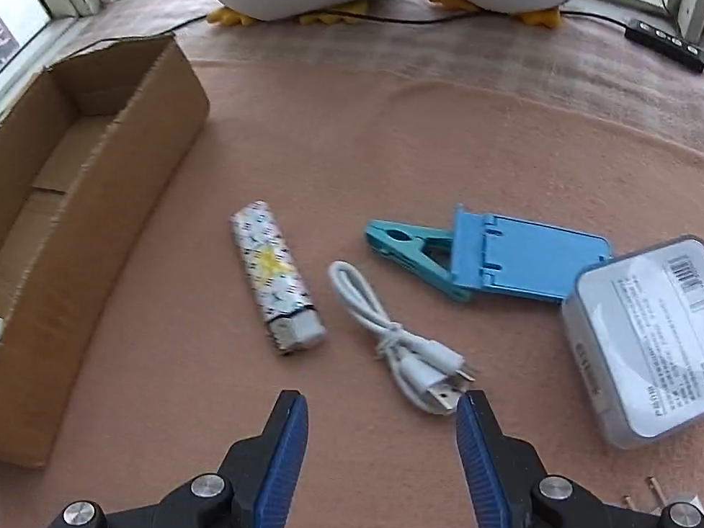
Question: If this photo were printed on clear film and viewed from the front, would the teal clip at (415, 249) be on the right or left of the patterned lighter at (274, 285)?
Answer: right

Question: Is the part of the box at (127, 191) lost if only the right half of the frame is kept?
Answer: yes

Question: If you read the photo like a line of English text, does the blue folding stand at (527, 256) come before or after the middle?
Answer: after

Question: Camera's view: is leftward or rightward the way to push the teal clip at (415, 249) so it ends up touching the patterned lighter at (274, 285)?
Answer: leftward

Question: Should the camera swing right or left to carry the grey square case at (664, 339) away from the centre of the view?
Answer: left

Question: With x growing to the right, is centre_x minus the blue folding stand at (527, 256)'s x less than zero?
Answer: yes

